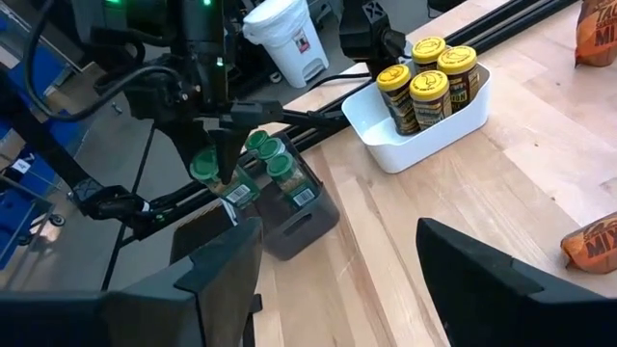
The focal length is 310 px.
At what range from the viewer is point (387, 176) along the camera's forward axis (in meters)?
0.494

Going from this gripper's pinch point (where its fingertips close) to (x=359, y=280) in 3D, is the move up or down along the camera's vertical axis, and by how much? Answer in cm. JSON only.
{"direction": "down", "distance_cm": 12.1}

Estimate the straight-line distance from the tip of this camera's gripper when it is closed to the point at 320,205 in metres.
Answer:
0.337

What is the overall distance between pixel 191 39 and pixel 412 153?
0.326 m

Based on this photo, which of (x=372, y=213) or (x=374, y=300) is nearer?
(x=374, y=300)

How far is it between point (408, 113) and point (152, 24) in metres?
0.355

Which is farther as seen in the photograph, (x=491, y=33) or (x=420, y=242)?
(x=491, y=33)

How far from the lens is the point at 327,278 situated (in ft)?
1.435

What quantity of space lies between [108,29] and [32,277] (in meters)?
3.420

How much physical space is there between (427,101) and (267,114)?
0.739 feet

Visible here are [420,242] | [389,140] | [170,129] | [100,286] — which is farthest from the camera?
[100,286]

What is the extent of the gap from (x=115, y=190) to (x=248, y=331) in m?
0.405

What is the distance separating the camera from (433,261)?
9.4cm

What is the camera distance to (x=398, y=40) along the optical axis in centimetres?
51.3

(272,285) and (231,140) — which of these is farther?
(272,285)

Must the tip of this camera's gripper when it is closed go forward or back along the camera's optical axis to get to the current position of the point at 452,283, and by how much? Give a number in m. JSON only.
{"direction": "back", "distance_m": 0.025}

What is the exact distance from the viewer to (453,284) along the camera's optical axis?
0.275 ft

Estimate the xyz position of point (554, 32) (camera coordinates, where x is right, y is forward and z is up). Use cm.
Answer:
(40.4, 51.2, 23.4)

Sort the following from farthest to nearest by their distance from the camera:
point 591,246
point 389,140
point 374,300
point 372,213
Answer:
point 389,140
point 372,213
point 374,300
point 591,246

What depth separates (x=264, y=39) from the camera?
7.120 feet

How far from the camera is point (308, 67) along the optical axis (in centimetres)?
244.0

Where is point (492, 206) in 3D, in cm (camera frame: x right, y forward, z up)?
(22.9, 39.1, -4.0)

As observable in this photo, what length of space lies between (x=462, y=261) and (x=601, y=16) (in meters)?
0.505

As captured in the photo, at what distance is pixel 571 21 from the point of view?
20.09 inches

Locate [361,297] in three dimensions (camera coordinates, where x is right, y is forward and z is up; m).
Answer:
(0.066, 0.398, -0.156)

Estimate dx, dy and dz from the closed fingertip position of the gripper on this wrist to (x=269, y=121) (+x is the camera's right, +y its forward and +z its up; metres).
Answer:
(-0.051, 0.211, 0.072)

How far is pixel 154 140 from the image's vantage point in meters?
3.178
